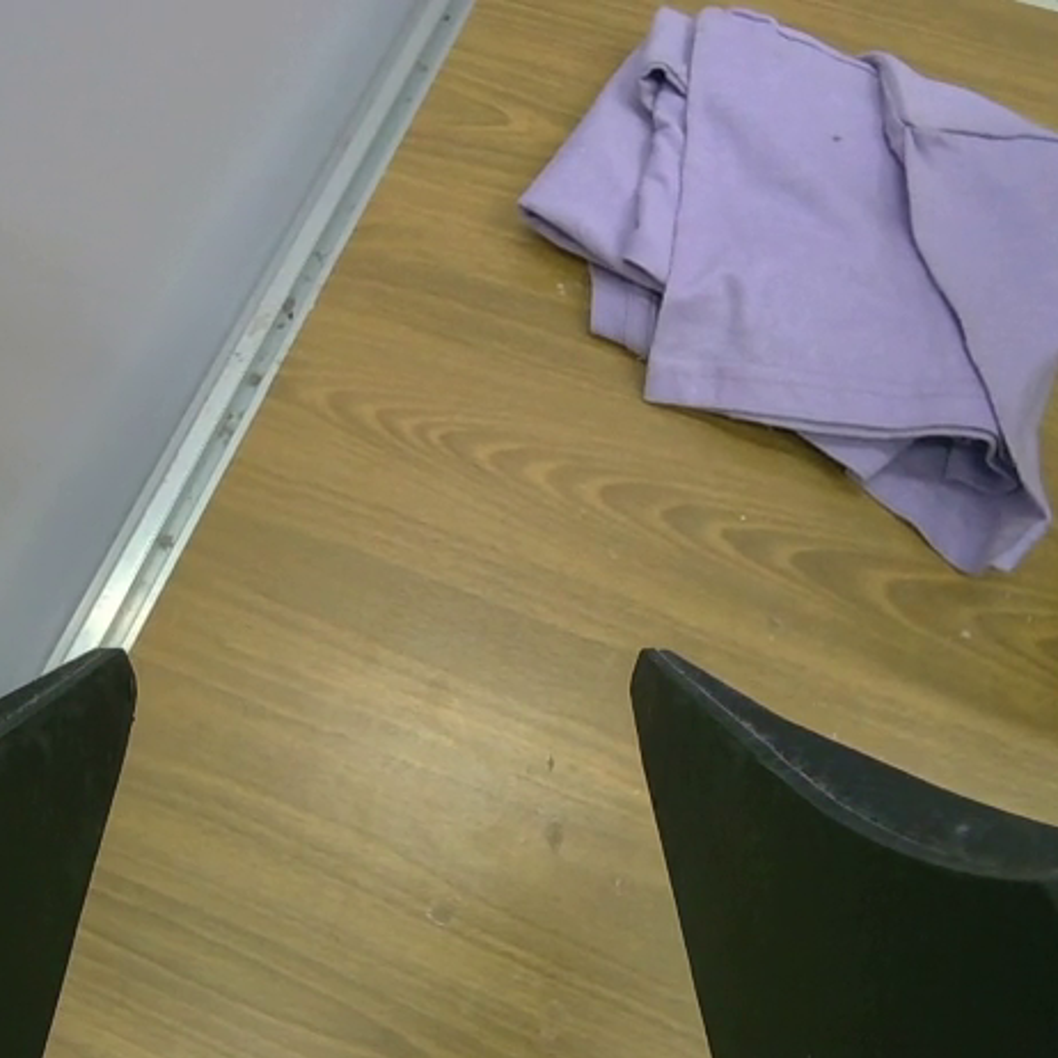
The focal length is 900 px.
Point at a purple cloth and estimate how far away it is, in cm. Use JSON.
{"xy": [837, 246], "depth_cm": 34.5}
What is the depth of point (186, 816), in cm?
32.2
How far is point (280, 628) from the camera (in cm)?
34.2
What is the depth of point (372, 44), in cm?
44.9
